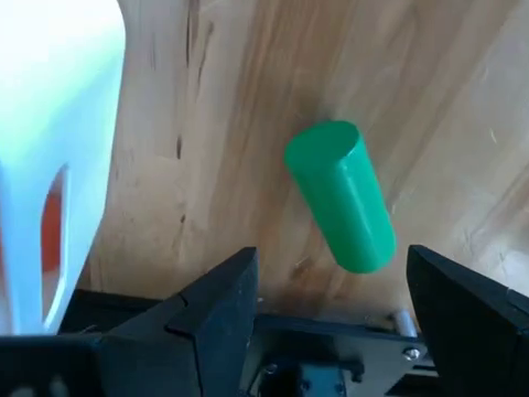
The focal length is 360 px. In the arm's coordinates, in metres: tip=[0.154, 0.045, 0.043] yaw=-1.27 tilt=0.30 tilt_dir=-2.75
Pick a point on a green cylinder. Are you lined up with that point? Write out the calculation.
Green cylinder: at (328, 163)
Where the gripper would land: (328, 194)
Error right in the picture ≈ 0.000 m
Error up in the picture ≈ 0.013 m
Picture right, in the arm's axes = (cos(yaw), sin(yaw)) = (cos(-1.27), sin(-1.27)) = (0.296, -0.955)
Picture up, in the arm's axes = (-sin(yaw), cos(yaw)) = (0.955, 0.296)
Move = error right · picture right + error up · picture up = 0.000 · (0.296, -0.955) + 0.013 · (0.955, 0.296) = (0.012, 0.004) m
Goal = tip + move = (0.154, 0.045) + (0.012, 0.004) = (0.166, 0.049) m
Distance to move = √(0.012² + 0.004²) = 0.013 m
Lined up (within 0.02 m)? 0.013 < 0.02, so yes
